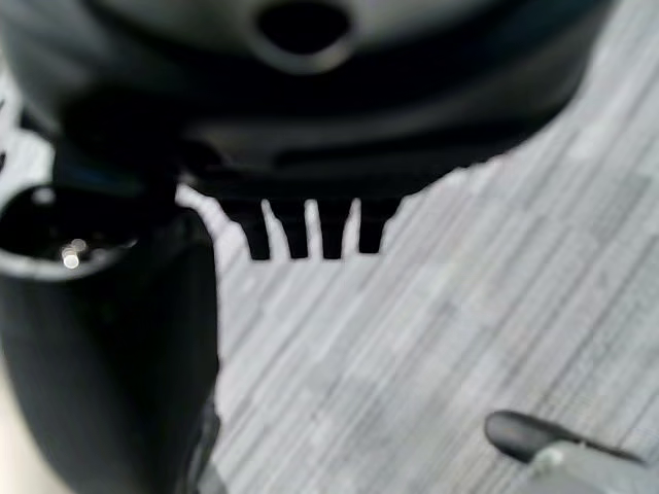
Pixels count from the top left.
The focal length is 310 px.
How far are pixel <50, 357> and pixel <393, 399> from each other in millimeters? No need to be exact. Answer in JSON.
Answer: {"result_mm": 643}
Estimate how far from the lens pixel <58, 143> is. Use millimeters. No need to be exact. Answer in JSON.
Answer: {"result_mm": 66}
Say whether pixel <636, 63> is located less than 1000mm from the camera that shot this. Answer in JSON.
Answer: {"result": true}
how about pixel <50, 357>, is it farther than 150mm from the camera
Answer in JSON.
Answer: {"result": false}
